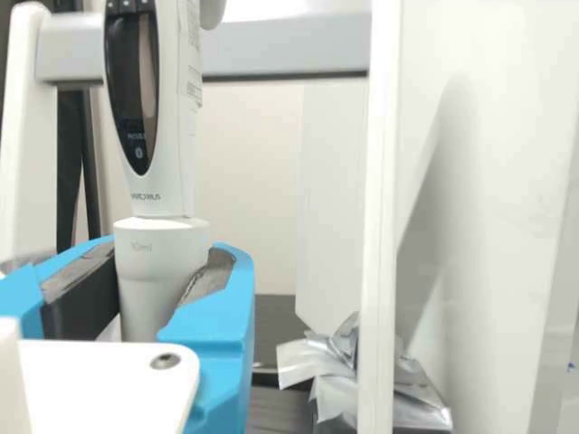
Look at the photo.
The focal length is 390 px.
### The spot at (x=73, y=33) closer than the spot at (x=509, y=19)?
no

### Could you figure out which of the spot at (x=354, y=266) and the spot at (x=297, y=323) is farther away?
spot at (x=297, y=323)

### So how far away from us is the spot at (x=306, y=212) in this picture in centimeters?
55.3

